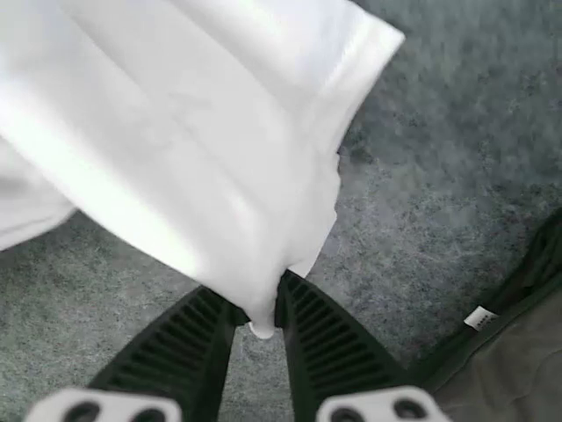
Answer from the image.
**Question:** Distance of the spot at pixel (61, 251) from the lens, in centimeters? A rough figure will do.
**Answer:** 22 cm

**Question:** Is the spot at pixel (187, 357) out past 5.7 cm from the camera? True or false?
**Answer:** true

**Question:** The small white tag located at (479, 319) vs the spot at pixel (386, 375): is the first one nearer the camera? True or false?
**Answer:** false

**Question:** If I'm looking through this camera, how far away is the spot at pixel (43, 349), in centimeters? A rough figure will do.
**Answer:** 24 cm

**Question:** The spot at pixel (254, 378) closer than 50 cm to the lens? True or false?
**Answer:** true

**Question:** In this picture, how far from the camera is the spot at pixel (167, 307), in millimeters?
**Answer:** 230 mm

